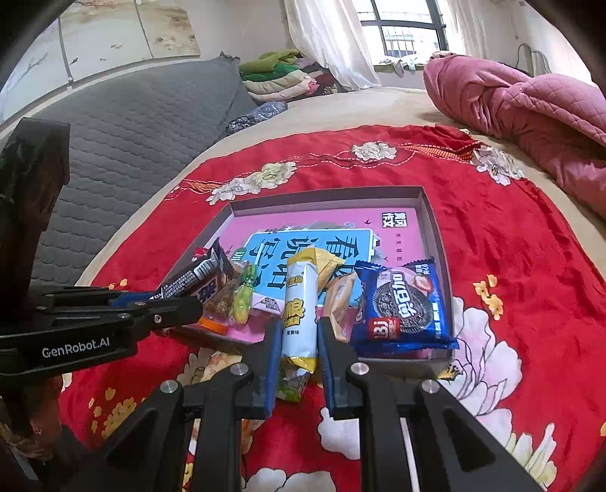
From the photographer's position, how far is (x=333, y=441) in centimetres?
12.5

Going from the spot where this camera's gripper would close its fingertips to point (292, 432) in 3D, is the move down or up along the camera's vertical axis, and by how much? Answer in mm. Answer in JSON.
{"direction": "down", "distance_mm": 85}

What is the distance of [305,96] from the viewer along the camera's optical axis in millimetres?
1455

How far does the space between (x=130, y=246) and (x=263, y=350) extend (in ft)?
1.601

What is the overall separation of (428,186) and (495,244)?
0.145 m

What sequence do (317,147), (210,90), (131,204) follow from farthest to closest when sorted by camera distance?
(210,90), (131,204), (317,147)

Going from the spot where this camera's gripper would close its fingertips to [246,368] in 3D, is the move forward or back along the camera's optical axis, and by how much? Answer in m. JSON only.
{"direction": "back", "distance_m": 0.051}

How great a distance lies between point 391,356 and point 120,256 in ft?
1.704

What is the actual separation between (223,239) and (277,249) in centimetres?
10.6

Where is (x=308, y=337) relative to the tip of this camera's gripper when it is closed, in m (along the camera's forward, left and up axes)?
(-0.020, -0.003, 0.001)

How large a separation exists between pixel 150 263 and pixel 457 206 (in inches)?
19.03

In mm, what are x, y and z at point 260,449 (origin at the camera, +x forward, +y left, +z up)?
(130, 30, -137)

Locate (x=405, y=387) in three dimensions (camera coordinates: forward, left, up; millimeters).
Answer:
(70, -38, -45)

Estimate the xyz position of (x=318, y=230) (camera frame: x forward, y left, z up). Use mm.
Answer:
(293, -23, 44)

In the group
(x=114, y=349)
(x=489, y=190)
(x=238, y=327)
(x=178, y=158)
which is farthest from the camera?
(x=178, y=158)

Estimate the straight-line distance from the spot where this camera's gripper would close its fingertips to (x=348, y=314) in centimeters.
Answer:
5.1

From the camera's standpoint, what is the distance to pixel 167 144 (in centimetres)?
75.8

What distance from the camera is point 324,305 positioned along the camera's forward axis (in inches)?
6.78

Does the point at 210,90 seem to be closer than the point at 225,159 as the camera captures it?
No

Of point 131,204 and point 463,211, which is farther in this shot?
point 131,204

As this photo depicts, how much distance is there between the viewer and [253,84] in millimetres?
1393

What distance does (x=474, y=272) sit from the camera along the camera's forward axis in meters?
0.189

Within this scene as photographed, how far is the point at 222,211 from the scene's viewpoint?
1.162 feet

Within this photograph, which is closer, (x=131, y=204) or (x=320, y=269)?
(x=320, y=269)

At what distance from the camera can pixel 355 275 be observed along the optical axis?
0.630 ft

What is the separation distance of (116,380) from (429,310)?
1.068 ft

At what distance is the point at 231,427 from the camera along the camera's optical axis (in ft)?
0.171
